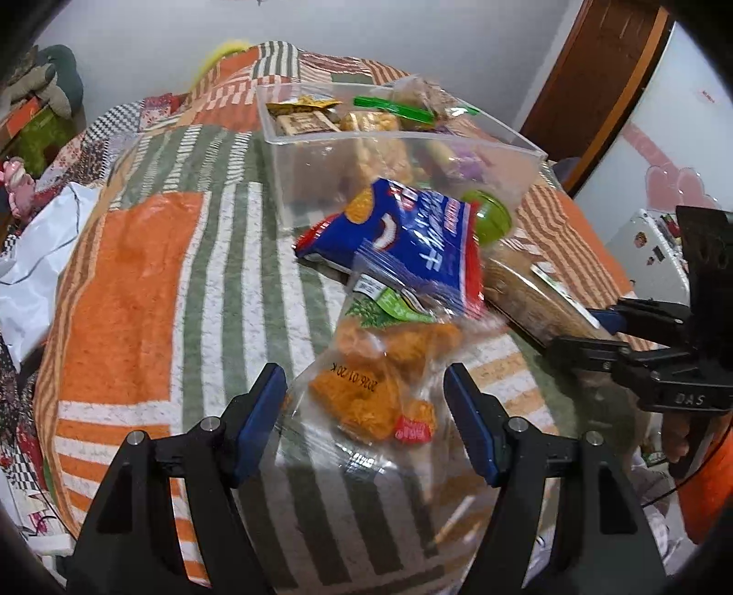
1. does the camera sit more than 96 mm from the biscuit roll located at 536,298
Yes
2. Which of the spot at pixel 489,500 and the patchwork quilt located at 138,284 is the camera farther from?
The patchwork quilt located at 138,284
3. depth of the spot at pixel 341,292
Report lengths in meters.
Approx. 0.164 m
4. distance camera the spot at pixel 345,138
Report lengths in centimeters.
Approx. 14.5 cm
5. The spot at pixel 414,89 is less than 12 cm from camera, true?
No
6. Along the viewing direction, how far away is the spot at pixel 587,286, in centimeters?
Approx. 21.9 cm
